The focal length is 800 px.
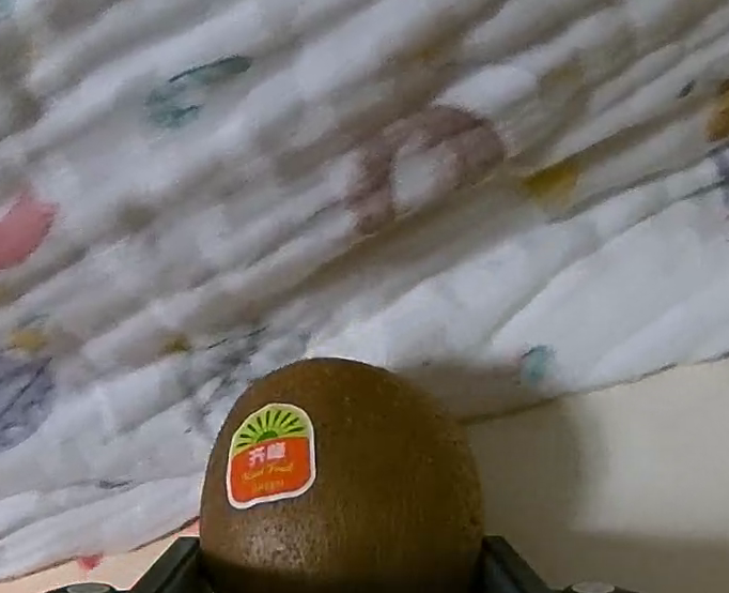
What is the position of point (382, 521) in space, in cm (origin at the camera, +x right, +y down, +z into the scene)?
(0.3, 3.6, 12.5)

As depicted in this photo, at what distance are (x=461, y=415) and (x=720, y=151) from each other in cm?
9.3

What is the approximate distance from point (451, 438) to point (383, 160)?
2.41 inches

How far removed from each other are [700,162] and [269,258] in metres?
0.106

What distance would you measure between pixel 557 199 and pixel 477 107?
0.033 meters

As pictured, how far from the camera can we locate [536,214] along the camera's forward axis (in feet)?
0.602

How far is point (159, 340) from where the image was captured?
0.191 meters

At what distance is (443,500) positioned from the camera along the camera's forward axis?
0.130m

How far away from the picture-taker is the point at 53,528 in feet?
0.679

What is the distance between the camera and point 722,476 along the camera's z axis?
0.159 meters

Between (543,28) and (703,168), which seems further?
(703,168)

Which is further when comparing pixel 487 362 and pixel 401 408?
pixel 487 362

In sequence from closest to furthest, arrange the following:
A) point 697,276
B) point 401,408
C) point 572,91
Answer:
point 401,408, point 572,91, point 697,276

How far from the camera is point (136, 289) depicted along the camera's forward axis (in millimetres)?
181

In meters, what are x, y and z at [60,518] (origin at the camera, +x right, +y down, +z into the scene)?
(-0.085, 0.061, 0.207)

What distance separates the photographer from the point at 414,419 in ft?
0.451

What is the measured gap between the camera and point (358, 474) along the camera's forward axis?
5.04 inches

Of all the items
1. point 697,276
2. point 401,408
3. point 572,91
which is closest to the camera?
point 401,408

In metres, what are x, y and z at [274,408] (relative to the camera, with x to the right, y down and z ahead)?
(-0.016, 0.019, 0.138)

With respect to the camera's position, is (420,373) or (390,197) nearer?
(390,197)

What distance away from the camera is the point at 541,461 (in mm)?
183

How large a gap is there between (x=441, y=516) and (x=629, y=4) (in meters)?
0.107
